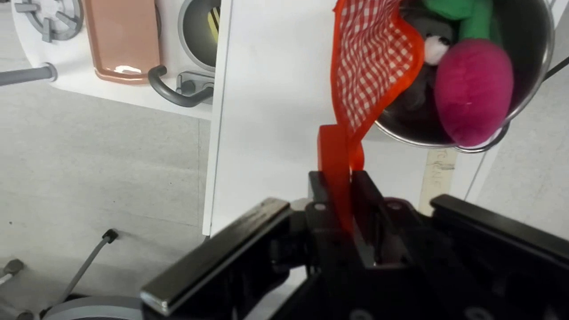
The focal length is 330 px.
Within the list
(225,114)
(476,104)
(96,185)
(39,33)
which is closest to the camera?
(476,104)

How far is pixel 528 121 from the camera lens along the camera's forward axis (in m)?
1.044

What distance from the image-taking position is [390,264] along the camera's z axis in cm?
11.4

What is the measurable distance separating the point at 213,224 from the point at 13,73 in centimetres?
60.7

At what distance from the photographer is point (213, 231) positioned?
0.370 metres

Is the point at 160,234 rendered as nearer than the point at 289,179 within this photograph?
No

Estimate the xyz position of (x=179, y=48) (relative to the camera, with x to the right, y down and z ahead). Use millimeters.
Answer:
(-216, -231, 676)

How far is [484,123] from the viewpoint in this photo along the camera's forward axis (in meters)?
0.199

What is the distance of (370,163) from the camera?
0.981 ft

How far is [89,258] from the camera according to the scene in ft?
4.294

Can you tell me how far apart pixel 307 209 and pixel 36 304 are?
2.263 m

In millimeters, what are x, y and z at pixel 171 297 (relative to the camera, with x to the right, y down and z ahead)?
(-28, 35, 82)

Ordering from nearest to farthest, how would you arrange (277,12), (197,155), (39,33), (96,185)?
(277,12)
(39,33)
(197,155)
(96,185)

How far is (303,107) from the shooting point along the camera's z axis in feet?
0.978

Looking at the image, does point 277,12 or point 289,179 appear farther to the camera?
point 289,179

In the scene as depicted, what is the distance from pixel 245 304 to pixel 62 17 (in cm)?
82.2

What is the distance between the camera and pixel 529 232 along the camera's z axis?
0.108m

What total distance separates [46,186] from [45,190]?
0.76 inches

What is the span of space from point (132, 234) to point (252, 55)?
142.6 centimetres

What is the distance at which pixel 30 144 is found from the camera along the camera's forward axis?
139.7 centimetres

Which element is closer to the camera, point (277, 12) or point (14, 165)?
point (277, 12)

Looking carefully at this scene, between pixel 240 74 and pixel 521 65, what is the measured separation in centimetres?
21.3

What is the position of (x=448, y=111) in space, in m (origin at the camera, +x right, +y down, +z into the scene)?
(0.105, -0.031, 0.208)
